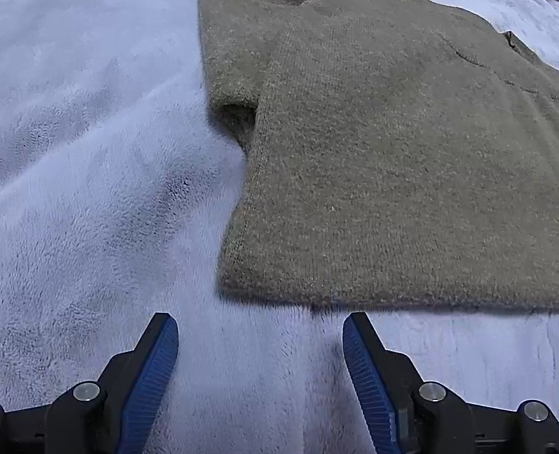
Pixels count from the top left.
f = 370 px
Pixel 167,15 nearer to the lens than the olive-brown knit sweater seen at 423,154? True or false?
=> false
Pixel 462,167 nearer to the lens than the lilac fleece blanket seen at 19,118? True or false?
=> false
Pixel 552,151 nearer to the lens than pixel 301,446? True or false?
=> false
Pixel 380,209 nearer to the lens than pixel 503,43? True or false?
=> true
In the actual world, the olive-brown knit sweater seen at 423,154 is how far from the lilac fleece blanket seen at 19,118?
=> 20.9 cm
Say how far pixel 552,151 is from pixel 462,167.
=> 10.3 cm
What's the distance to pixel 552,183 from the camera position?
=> 18.9 cm
